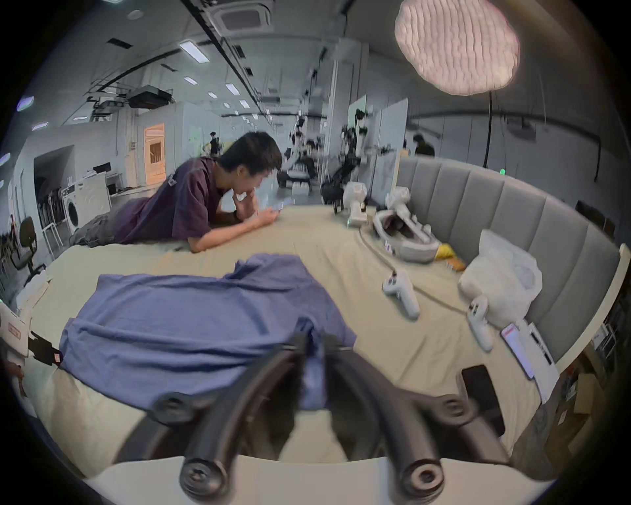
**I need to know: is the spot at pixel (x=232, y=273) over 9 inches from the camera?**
yes

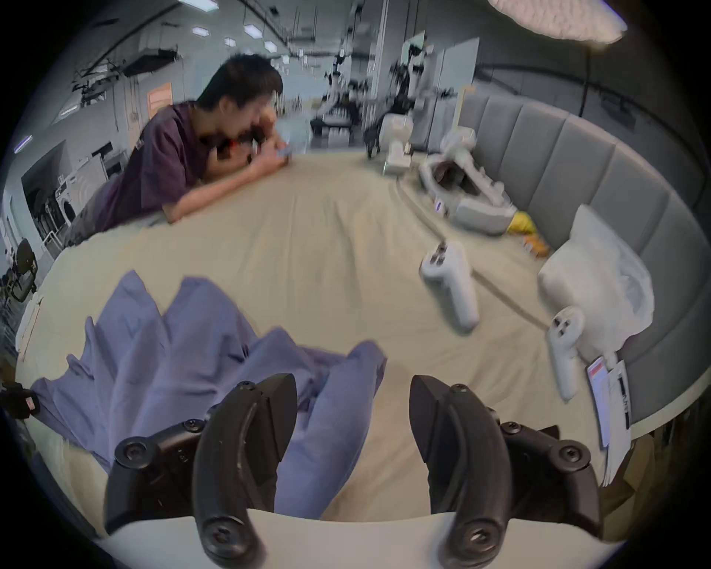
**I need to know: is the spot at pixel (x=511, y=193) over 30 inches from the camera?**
no

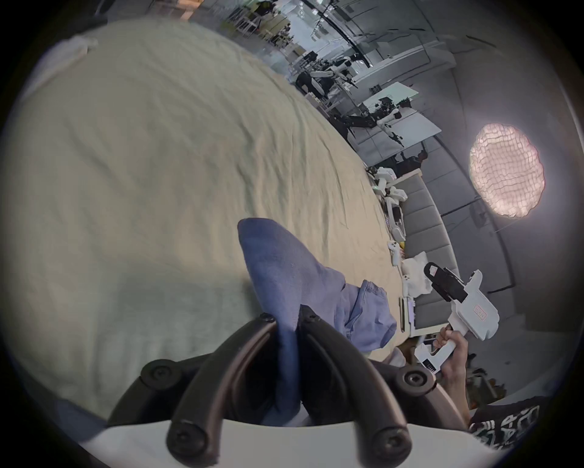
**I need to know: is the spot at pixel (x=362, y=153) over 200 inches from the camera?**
no

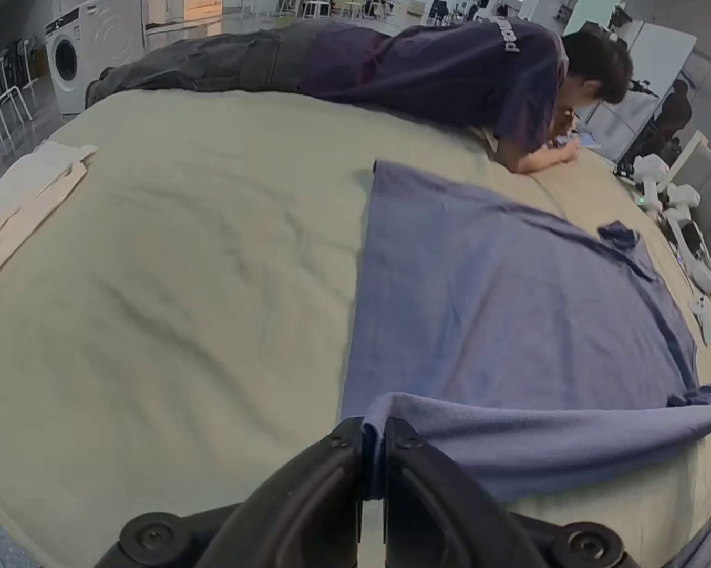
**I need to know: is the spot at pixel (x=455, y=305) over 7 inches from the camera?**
yes

